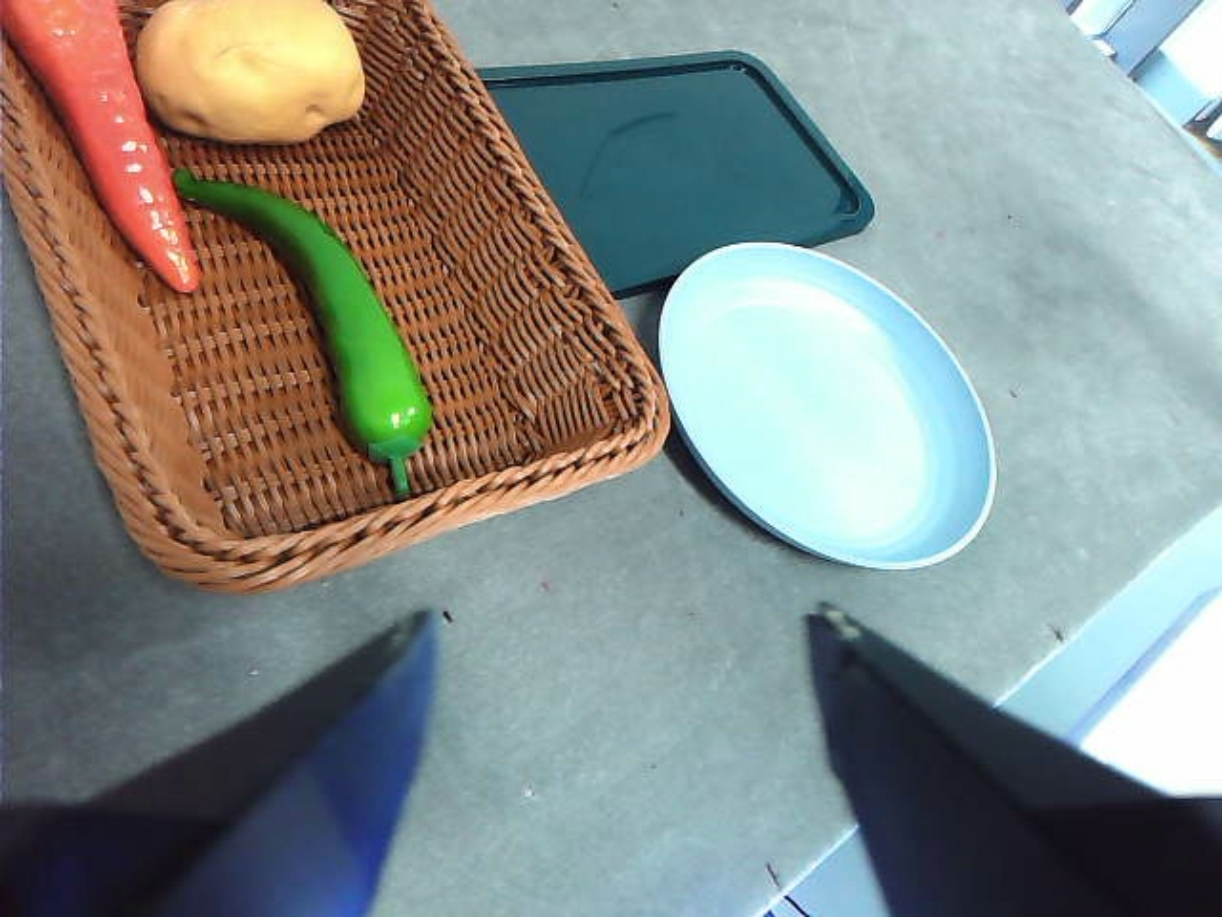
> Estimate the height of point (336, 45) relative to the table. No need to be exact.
6cm
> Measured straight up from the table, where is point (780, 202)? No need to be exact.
0cm
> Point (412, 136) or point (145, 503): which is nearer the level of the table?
Point (412, 136)
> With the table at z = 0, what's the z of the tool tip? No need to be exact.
20cm
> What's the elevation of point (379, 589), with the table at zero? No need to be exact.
0cm
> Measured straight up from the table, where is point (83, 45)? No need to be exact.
5cm
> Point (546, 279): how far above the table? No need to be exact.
4cm
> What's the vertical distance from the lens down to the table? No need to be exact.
31cm
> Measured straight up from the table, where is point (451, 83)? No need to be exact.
5cm
